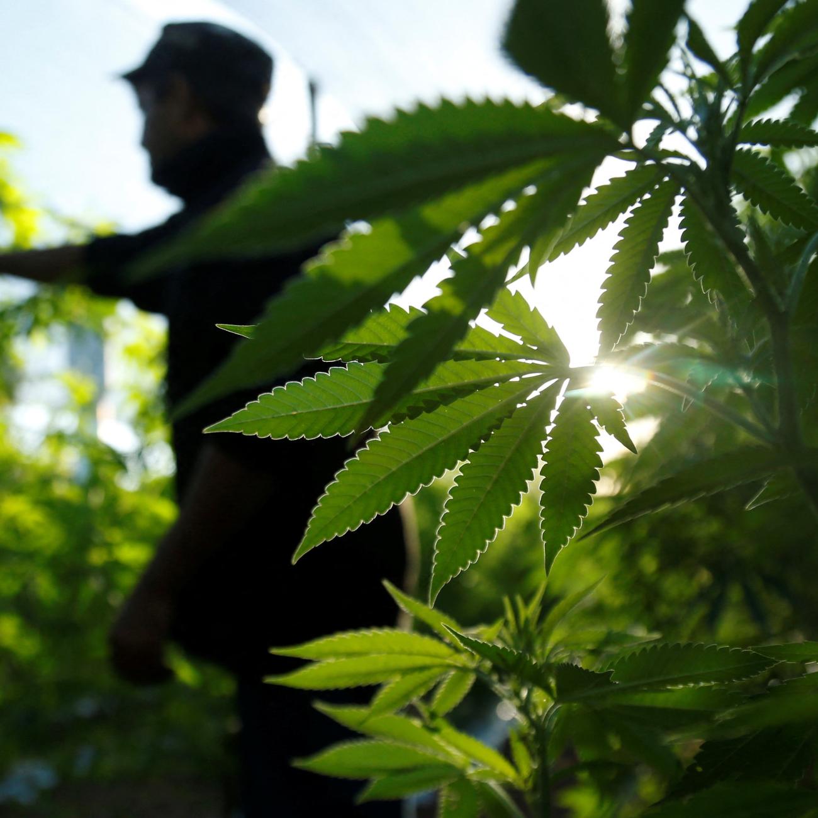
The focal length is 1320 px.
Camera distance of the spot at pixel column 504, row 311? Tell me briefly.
The depth is 1.00 m.

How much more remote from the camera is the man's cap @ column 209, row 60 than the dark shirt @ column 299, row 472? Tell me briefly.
My estimate is 0.47 m.

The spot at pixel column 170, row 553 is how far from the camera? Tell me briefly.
The depth is 1.89 m.

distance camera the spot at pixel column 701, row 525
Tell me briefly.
About 2.09 m from the camera.

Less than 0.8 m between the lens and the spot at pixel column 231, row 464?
no

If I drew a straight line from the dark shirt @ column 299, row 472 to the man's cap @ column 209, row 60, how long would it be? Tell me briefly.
Roughly 0.86 m in a straight line.

